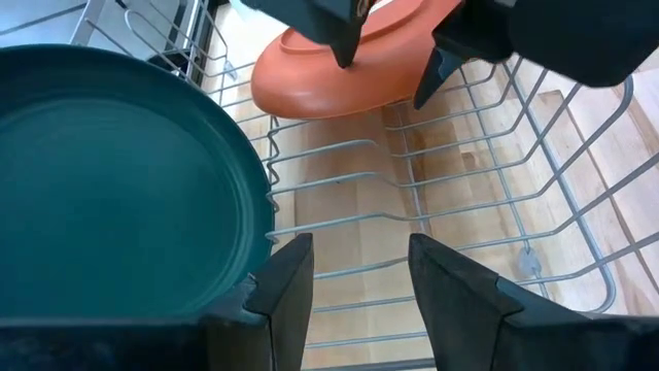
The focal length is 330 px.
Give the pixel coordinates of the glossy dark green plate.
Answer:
(113, 186)

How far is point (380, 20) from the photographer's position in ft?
0.767

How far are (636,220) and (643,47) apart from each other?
0.546 ft

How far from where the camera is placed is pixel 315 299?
0.241 m

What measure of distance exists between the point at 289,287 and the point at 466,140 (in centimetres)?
22.8

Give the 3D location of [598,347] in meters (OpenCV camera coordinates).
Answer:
(0.032, 0.019, 0.040)

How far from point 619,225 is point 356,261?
17.0 centimetres

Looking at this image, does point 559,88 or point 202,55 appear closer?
point 559,88

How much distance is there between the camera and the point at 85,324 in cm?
3.5

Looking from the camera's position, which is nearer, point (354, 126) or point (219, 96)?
point (354, 126)

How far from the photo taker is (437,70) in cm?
17.6

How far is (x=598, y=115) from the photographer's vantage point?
239 millimetres

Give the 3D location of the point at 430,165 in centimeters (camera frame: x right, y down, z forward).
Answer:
(7.7, -1.8, 26.0)

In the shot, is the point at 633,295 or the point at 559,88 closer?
the point at 633,295

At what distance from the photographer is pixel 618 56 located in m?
0.095

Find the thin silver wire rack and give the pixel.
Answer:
(452, 206)

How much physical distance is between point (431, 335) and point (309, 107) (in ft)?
0.533

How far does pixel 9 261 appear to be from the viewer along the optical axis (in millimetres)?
167

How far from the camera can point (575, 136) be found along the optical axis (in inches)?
9.38
